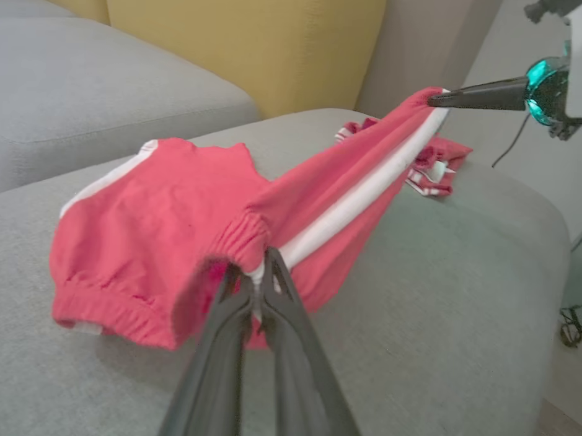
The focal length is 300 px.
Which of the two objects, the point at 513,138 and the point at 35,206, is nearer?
the point at 35,206

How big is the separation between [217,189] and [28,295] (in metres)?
0.182

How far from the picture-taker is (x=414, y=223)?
0.360 metres

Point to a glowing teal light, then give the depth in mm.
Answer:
(538, 72), 249 mm

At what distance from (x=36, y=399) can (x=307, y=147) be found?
40.9cm

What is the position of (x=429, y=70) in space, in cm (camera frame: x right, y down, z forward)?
(35.6, -38.3, 84.1)

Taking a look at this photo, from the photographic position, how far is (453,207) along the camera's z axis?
41.2 centimetres

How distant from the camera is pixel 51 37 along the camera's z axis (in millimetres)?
801

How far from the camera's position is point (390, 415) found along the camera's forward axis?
0.193 m

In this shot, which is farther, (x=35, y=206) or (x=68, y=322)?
(x=35, y=206)

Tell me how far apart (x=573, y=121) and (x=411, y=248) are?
158 millimetres

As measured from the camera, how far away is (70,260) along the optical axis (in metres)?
0.174

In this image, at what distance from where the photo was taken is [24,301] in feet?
0.607

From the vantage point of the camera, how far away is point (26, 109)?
1.549 feet

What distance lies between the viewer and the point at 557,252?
16.02 inches

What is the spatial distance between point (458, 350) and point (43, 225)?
366 millimetres

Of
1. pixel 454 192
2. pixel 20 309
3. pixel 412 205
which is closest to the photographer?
pixel 20 309

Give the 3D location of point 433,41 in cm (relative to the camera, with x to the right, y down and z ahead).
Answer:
(35.5, -44.3, 81.0)
